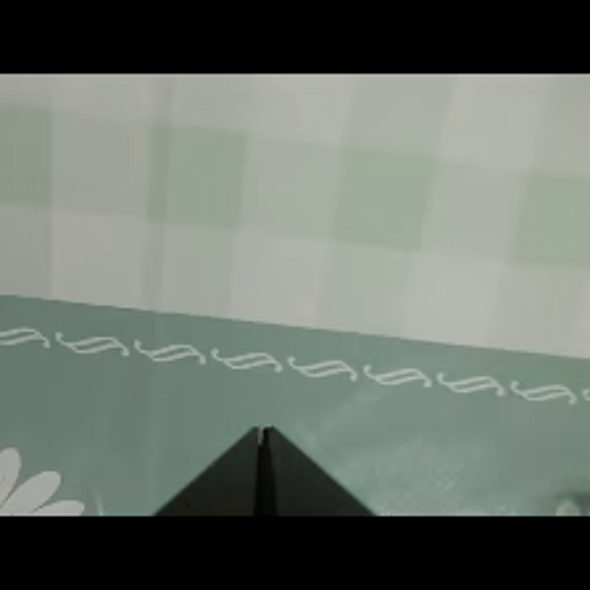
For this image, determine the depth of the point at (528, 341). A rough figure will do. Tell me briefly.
Close to 291 mm.

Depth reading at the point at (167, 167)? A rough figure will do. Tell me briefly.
It's 264 mm away.

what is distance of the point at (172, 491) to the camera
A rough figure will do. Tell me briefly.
306 mm, roughly.

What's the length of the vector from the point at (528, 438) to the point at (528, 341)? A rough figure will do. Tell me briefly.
Around 52 mm.

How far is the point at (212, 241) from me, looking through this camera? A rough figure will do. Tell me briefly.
It's about 273 mm away.

